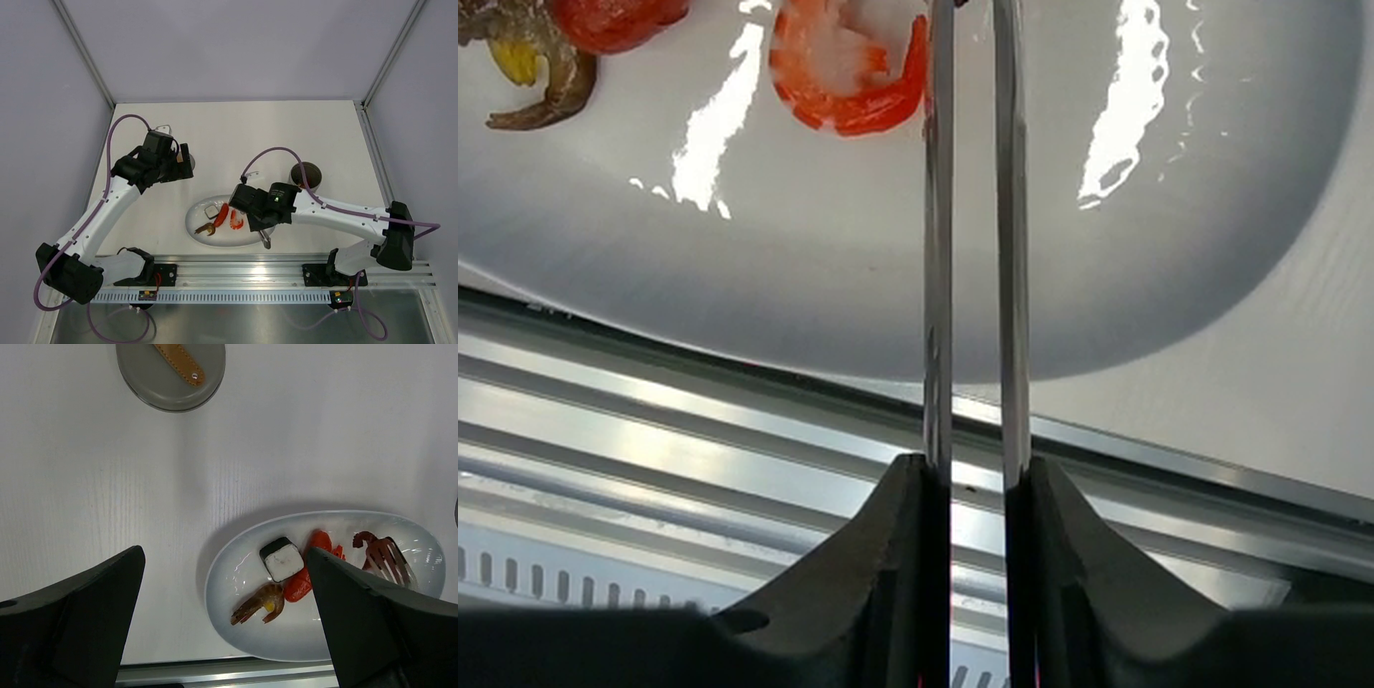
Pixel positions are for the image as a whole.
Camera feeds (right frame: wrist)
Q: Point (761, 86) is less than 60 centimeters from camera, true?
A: Yep.
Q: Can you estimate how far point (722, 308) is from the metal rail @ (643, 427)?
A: I get 8.0 centimeters.
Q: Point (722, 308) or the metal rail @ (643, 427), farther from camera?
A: The metal rail @ (643, 427) is further.
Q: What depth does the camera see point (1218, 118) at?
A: It's about 22.3 centimeters away.
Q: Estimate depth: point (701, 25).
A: Maybe 23.6 centimeters.
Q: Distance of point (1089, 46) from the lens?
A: Looks like 22.5 centimeters.
